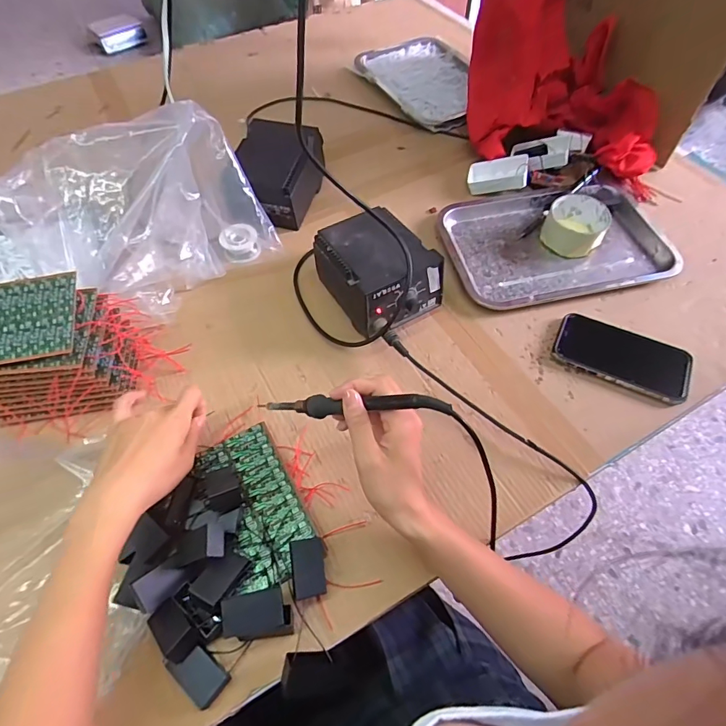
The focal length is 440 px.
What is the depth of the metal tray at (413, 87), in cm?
90.1
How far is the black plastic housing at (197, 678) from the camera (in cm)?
37.7
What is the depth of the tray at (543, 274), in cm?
63.8
